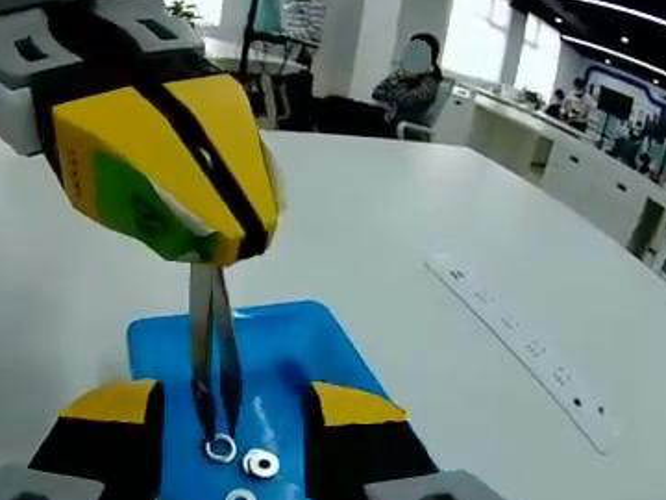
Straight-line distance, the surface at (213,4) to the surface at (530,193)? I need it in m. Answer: 3.966 m
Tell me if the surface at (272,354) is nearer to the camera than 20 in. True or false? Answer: True
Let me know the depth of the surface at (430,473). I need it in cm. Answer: 7.4 cm
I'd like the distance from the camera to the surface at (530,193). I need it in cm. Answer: 82.9 cm
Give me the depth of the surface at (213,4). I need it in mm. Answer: 3436 mm
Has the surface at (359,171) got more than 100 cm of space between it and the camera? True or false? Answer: False
